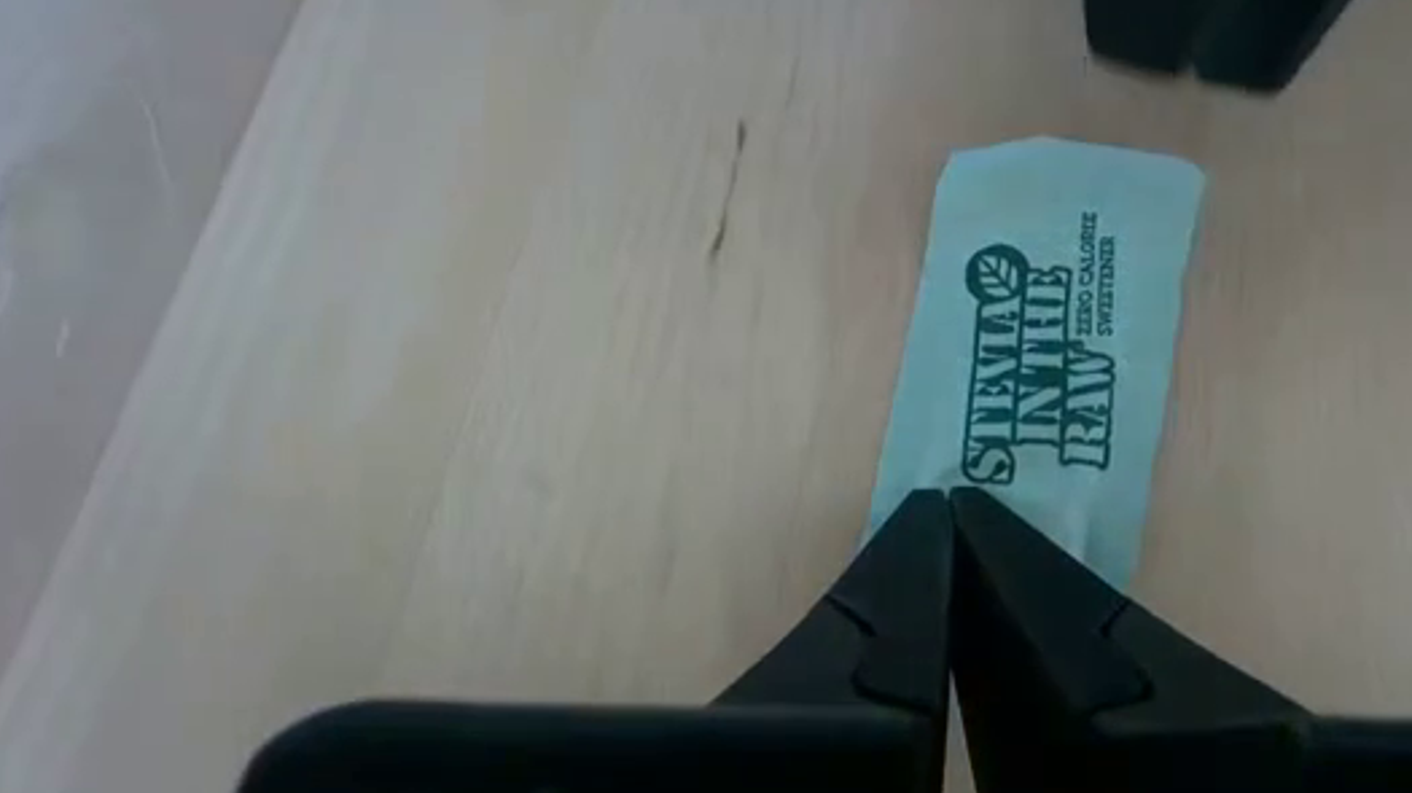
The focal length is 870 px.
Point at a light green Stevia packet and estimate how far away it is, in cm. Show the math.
Pixel: (1039, 340)
Edges: (909, 327), (1169, 375)
Span in pixels = sqrt((1169 - 909)^2 + (375 - 327)^2) = 264 px
True span: about 3.2 cm
Depth = focal length * true span / span in pixels = 870 * 3.2 / 264 = 10.5 cm
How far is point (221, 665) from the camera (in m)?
0.104
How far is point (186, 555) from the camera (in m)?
0.107
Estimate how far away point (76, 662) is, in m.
0.104
